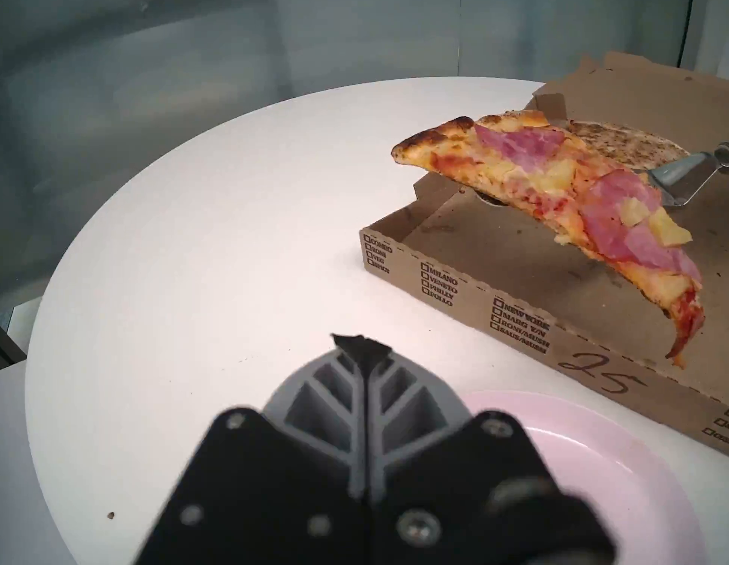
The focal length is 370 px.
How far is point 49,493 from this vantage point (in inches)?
7.69

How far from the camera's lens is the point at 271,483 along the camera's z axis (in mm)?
64

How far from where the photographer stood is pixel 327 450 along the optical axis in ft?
0.251

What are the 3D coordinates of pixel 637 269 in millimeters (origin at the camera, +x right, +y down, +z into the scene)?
(136, -5, 168)

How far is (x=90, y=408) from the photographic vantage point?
241 millimetres

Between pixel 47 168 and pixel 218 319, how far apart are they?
26.86 inches

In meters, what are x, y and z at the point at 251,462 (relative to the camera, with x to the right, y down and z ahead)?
(-0.021, 0.035, 0.069)

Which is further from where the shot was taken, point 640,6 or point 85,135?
point 640,6

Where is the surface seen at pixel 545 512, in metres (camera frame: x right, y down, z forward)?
(0.029, 0.037, 0.055)

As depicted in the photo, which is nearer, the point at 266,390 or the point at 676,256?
the point at 676,256

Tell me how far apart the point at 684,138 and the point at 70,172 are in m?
1.120

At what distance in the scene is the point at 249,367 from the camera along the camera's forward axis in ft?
0.858

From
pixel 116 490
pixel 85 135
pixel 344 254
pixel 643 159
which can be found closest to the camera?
pixel 116 490

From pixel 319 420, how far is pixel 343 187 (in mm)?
367

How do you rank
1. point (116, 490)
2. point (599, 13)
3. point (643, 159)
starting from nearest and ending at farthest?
point (116, 490), point (643, 159), point (599, 13)

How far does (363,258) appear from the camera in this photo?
337 millimetres

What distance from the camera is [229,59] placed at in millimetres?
681

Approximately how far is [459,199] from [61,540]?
17.33 inches

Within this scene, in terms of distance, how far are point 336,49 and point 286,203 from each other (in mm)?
557

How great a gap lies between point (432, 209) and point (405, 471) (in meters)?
0.329

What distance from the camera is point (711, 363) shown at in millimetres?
219

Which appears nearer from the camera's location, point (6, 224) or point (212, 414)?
point (212, 414)

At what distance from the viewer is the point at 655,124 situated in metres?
0.500
